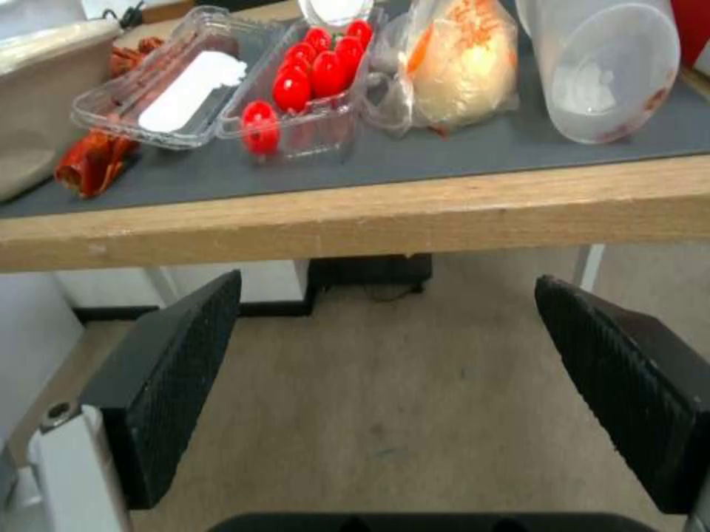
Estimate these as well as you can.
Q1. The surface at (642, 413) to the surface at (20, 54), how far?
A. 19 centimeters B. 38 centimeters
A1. B

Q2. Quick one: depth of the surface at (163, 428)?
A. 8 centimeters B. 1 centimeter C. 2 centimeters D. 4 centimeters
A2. A

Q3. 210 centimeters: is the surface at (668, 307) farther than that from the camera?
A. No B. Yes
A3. A

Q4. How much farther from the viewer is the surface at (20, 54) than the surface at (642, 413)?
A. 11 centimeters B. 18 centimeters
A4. B

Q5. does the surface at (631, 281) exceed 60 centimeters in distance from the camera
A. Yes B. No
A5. A

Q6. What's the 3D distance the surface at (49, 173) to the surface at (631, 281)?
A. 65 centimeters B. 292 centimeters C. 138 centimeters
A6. C

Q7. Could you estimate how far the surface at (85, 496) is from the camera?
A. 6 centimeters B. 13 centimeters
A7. A

